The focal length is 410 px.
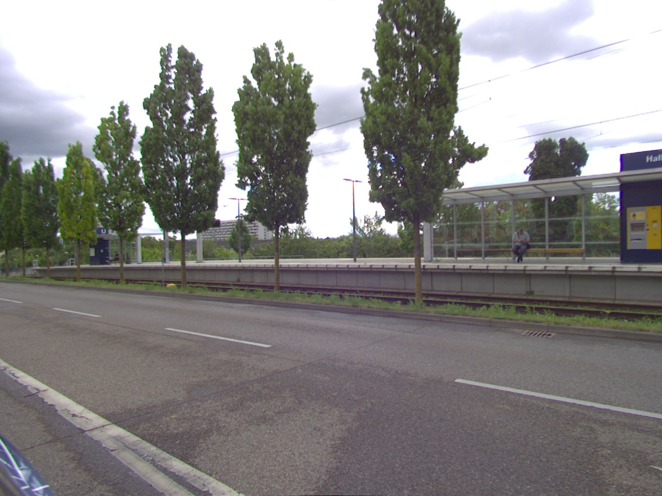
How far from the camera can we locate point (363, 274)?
59.6 feet

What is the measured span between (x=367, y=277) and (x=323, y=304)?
7.68 meters

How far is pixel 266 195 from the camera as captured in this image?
1282 cm

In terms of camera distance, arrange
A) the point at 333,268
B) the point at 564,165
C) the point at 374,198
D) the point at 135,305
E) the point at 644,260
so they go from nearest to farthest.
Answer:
the point at 374,198
the point at 135,305
the point at 644,260
the point at 333,268
the point at 564,165

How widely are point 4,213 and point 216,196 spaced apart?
22.8 meters

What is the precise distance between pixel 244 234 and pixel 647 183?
3960cm

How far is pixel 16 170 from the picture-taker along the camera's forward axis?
102 ft

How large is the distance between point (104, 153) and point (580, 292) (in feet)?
69.0

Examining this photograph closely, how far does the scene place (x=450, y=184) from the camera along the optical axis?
9.97 meters

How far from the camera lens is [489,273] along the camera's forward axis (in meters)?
14.6

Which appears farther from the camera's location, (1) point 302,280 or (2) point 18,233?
(2) point 18,233

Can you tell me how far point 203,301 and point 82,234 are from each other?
15.6 m

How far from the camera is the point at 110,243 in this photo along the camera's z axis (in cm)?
4068

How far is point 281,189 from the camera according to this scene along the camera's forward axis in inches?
502

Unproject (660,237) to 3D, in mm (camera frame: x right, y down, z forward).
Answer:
(10504, -321, 13034)

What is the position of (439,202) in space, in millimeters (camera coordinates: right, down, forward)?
(2608, -1056, 9899)

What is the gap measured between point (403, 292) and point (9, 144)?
37423 mm

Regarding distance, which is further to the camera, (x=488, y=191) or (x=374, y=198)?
(x=488, y=191)

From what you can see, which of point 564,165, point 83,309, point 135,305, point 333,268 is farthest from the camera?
point 564,165

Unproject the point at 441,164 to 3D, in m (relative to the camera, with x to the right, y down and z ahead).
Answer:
(2.55, -1.86, 9.45)

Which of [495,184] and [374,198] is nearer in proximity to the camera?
[374,198]

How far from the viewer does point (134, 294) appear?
53.1 feet

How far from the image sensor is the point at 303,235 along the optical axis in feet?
135
